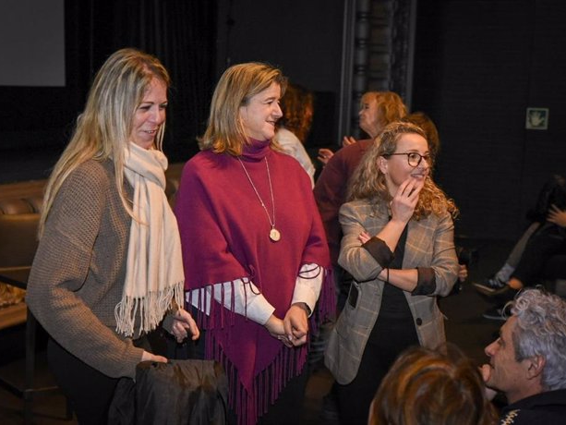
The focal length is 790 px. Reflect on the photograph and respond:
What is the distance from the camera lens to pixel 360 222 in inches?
99.0

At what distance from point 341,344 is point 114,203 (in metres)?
0.95

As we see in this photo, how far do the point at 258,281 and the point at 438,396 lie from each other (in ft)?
3.20

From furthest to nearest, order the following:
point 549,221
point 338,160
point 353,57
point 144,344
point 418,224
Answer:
point 353,57 > point 549,221 > point 338,160 > point 418,224 > point 144,344

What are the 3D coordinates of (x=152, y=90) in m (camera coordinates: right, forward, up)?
(-0.32, 1.92, 0.30)

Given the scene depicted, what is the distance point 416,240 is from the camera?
249cm

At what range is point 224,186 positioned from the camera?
7.52 feet

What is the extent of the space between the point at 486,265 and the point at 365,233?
4619 millimetres

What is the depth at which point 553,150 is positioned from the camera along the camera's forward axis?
25.0ft

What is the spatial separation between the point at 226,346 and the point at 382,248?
55 centimetres

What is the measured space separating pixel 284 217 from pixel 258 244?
13cm

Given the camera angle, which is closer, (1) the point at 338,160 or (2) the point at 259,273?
(2) the point at 259,273

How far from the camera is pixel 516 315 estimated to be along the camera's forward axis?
5.97 ft

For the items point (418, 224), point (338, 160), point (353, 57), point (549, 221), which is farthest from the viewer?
point (353, 57)

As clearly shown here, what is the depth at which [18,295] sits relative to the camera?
4.02 meters

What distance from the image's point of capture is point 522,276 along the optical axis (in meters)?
5.25

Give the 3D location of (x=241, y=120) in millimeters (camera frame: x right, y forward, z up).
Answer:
(-122, 2325, 270)

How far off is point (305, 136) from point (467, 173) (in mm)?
4112

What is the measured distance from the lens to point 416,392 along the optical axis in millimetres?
1390

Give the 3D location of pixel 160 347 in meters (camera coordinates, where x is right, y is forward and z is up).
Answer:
(-0.66, 4.23, -0.72)

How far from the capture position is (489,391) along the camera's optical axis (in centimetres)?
196

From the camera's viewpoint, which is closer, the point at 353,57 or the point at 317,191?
the point at 317,191

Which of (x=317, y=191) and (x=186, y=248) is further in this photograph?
(x=317, y=191)
